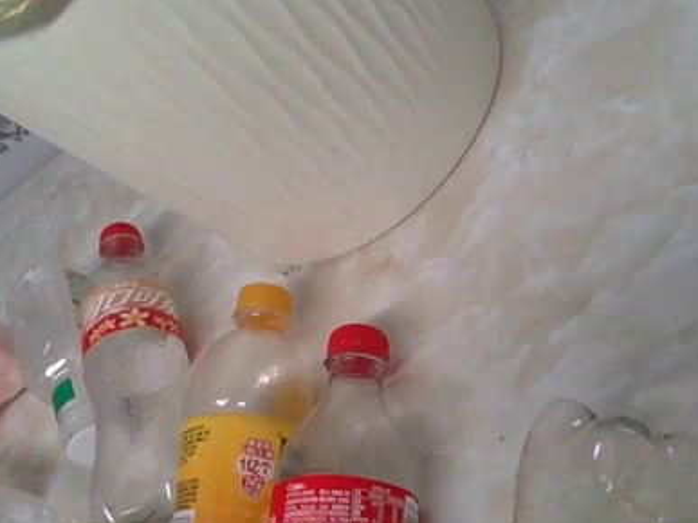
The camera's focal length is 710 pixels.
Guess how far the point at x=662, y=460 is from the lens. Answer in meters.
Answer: around 0.253 m
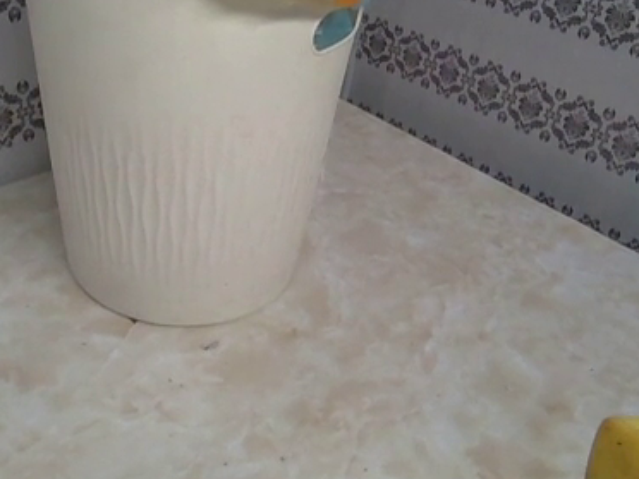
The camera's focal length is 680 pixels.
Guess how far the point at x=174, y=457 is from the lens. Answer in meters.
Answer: around 0.467 m
